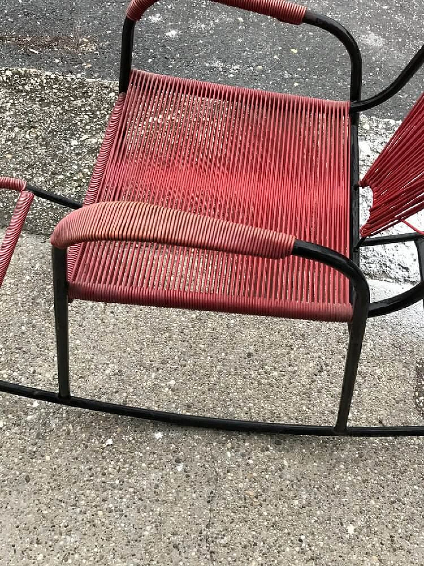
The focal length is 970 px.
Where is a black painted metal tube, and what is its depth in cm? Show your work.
Pixel: (61, 320)
Endpoints: (57, 248), (65, 397)
Size in pixels = √((65 − 57)² + (397 − 248)²) = 149 px
Physical size ≈ 24.7 cm
Depth = focal length × physical size ÷ size in pixels = 970 × 24.7 ÷ 149 = 160.8 cm
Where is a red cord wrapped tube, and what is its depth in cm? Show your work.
Pixel: (167, 229)
Endpoints: (62, 220), (292, 241)
Size in pixels = √((292 − 62)² + (241 − 220)²) = 231 px
Physical size ≈ 34.4 cm
Depth = focal length × physical size ÷ size in pixels = 970 × 34.4 ÷ 231 = 144.5 cm
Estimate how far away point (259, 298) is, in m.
1.604
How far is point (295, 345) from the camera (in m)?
2.019
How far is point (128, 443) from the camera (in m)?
1.828
